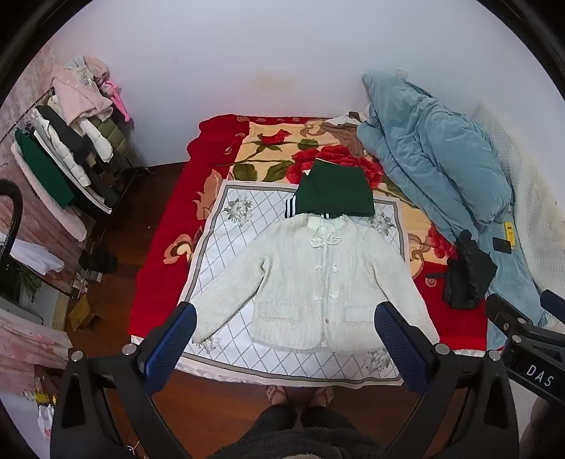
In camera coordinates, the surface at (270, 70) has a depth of 1.02 m.
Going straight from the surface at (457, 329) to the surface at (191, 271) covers 1.09 m.
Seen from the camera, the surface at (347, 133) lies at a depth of 1.14 m.
